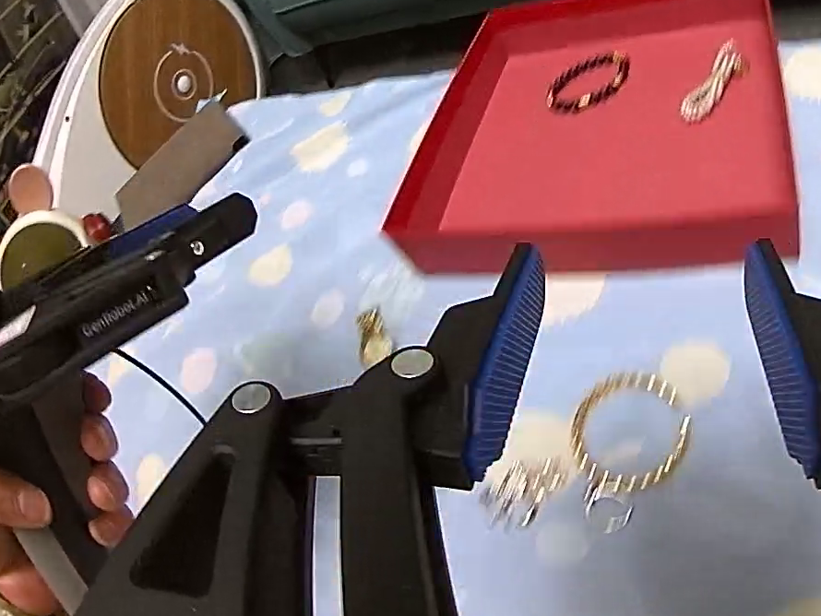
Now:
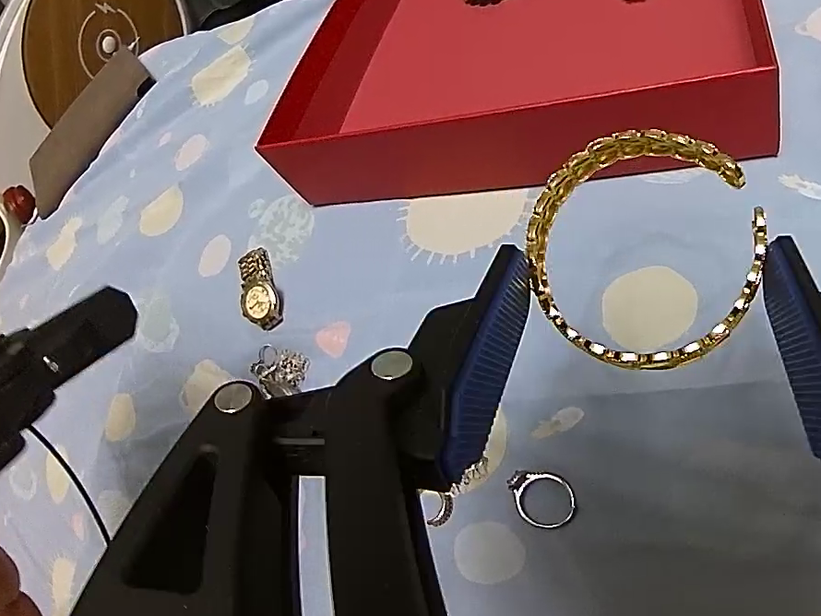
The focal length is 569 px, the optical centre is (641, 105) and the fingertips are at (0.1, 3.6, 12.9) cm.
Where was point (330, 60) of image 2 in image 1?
[435, 155]
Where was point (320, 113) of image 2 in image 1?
[427, 201]
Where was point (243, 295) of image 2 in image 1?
[362, 345]
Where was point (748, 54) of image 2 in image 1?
[781, 176]
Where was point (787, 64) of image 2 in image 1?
[808, 192]
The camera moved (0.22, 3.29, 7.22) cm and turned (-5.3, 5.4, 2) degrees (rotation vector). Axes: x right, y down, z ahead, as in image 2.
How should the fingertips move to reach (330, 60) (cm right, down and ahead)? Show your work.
Same point in image 1: (435, 155)
Lens distortion: too large to triangulate
Depth ≈ 29.5 cm
Right of the camera ≈ -18.1 cm
Down from the camera ≈ -2.6 cm
From the fingertips = (right, down, depth) - fingertips = (-18.1, -2.6, 29.5) - (0.1, 3.6, 12.9) = (-18.2, -6.2, 16.6) cm
Is that point where the fingertips would close? no
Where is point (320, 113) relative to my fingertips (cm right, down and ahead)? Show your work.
Same point in image 1: (427, 201)
Lens distortion: too large to triangulate
Depth ≈ 28.3 cm
Right of the camera ≈ -18.1 cm
Down from the camera ≈ 0.5 cm
From the fingertips = (right, down, depth) - fingertips = (-18.1, 0.5, 28.3) - (0.1, 3.6, 12.9) = (-18.2, -3.1, 15.4) cm
Is that point where the fingertips would close? no
